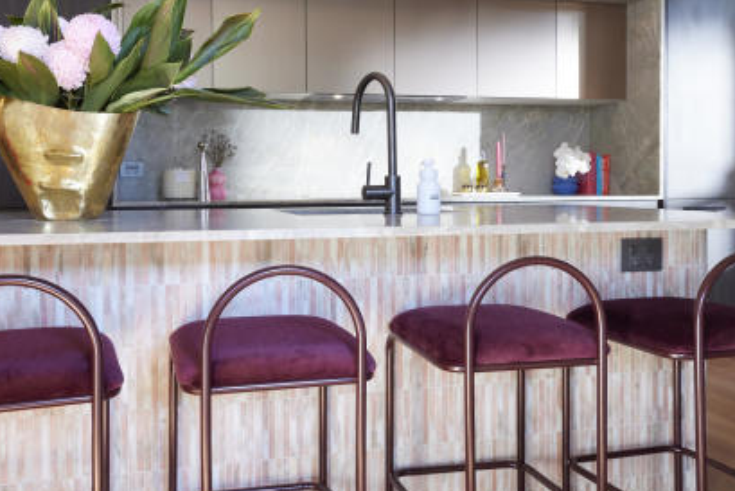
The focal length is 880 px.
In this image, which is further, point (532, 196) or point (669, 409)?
point (532, 196)

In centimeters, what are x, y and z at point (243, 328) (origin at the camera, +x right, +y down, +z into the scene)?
(-24, 16, 169)

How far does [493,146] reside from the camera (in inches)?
211

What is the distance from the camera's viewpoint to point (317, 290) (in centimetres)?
204

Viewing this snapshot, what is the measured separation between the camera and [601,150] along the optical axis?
5.51 m

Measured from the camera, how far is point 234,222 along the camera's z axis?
6.53 feet

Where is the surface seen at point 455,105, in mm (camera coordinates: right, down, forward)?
(507, -815, 5250)

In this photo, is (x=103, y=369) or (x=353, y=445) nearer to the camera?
(x=103, y=369)

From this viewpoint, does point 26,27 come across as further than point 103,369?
Yes

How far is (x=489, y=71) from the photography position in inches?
198

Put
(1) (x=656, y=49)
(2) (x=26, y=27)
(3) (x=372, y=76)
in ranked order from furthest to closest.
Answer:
(1) (x=656, y=49), (3) (x=372, y=76), (2) (x=26, y=27)

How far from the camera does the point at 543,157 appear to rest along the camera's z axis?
5.48 meters

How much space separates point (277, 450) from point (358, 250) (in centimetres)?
51

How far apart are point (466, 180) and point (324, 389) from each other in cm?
348

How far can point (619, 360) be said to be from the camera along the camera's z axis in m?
2.35

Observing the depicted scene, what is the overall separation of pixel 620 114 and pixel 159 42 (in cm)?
400

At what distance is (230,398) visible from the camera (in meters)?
1.99

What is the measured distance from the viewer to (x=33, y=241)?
4.98 feet

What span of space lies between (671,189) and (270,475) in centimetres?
376

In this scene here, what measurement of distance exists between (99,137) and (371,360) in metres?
0.79

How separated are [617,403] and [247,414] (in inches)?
38.9

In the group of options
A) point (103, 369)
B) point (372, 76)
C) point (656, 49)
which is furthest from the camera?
point (656, 49)

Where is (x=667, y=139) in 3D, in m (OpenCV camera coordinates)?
(1.68, -0.59, 5.09)
